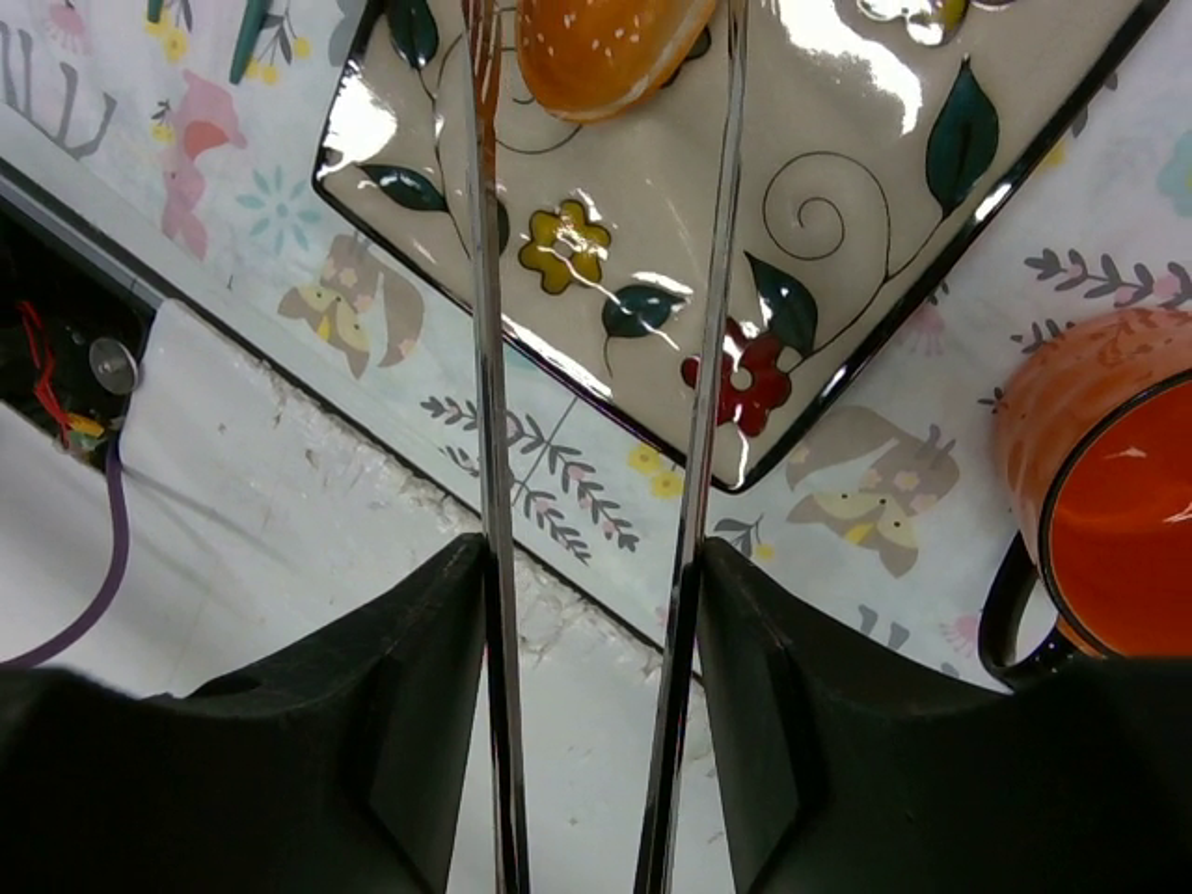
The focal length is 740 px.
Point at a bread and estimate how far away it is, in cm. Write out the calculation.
Position in the image: (606, 45)
Endpoints: (518, 62), (682, 62)
Span in pixels = 682 - 518 = 164 px
Real span ~ 5.2 cm
Distance from the camera = focal length * real span / span in pixels = 740 * 5.2 / 164 = 23.5 cm
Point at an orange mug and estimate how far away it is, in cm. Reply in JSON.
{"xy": [1099, 505], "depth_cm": 24.6}
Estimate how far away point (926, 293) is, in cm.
23.4
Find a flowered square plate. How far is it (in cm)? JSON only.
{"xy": [839, 168], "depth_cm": 23.7}
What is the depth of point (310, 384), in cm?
34.3
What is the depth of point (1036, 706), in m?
0.038
